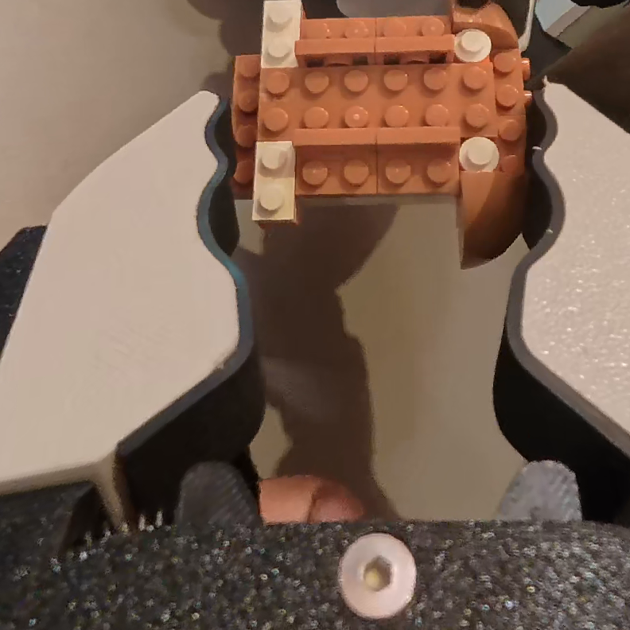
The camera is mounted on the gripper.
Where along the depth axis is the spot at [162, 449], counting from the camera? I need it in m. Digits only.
0.074
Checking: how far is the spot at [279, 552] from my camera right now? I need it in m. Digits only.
0.059
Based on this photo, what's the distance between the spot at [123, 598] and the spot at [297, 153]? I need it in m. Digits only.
0.085
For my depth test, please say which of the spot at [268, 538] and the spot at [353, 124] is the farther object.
spot at [353, 124]
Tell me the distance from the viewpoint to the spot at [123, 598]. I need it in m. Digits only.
0.058
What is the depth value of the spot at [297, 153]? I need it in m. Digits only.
0.124
